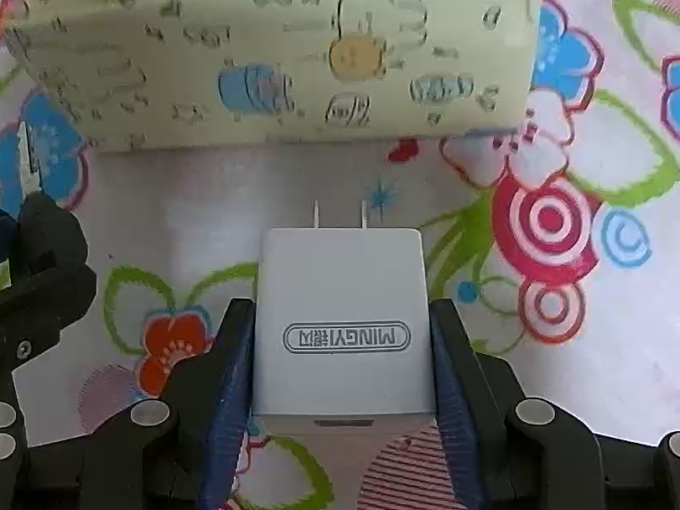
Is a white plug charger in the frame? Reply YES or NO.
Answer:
YES
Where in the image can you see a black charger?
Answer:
Not in this picture
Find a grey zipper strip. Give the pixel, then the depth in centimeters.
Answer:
Can't see any grey zipper strip
